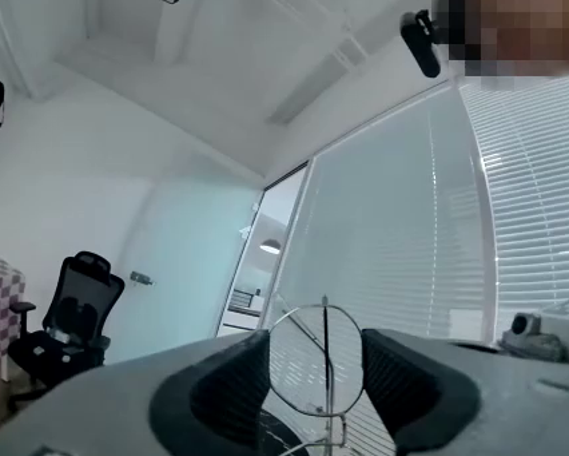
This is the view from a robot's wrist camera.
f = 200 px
Operator: From the camera, how far is the spot at pixel (315, 135)? Measure in feet.
Robot: 5.5 ft
Operator: How far does the spot at pixel (408, 284) lie from the point of view of this shot? Measure in feet.
Robot: 1.8 ft
Operator: please estimate depth for the spot at pixel (218, 353)
Measure in feet.
Robot: 0.2 ft
Operator: Can you tell how far the spot at pixel (190, 178) is from the camera? Measure in feet.
Robot: 6.8 ft
Operator: What is the depth value of the spot at pixel (249, 229)? Measure in feet.
Robot: 7.6 ft
Operator: How far apart, point to point, are the spot at pixel (266, 167) and the spot at pixel (218, 353)? Measure in feet.
Robot: 8.5 ft
Operator: Depth reading at the spot at pixel (140, 159)? Measure in feet.
Robot: 6.0 ft
Operator: Camera distance of the spot at pixel (266, 167)? Measure in feet.
Robot: 8.3 ft
